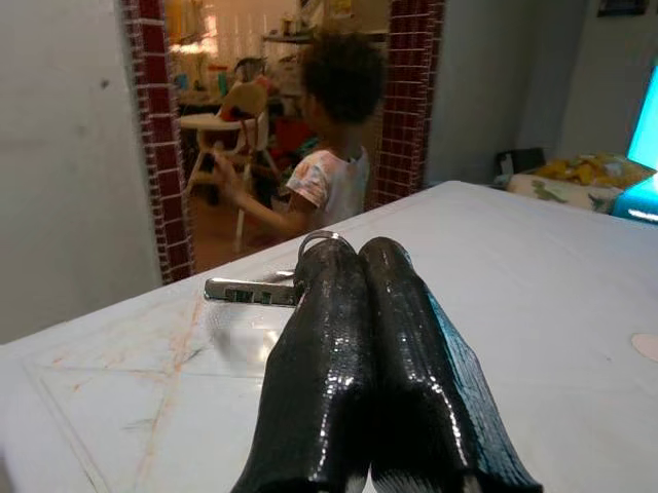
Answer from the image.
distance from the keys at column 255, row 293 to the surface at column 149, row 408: 8 inches
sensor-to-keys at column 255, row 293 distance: 4 inches
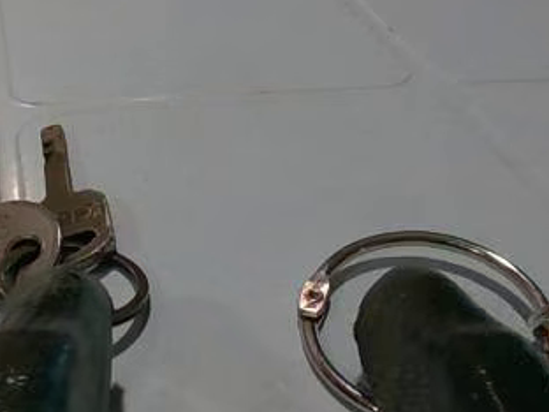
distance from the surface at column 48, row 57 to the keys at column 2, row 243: 4 inches
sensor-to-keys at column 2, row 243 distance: 5 inches
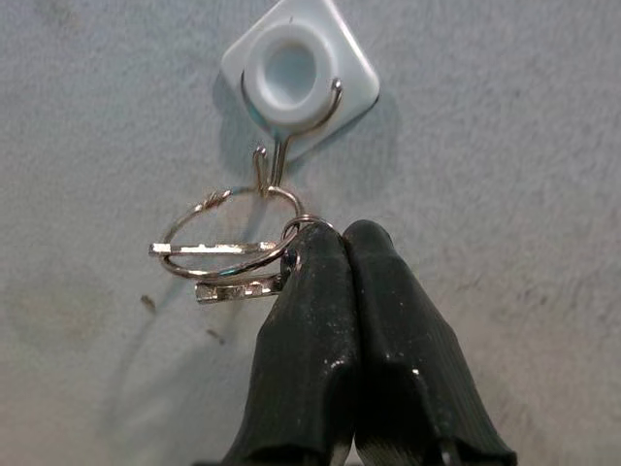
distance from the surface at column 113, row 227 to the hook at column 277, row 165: 3 inches
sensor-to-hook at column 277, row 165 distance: 5 inches
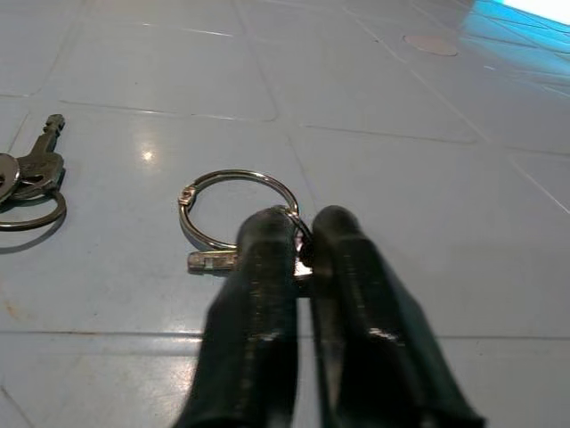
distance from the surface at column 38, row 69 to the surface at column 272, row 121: 5 inches
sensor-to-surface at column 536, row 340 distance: 4 inches
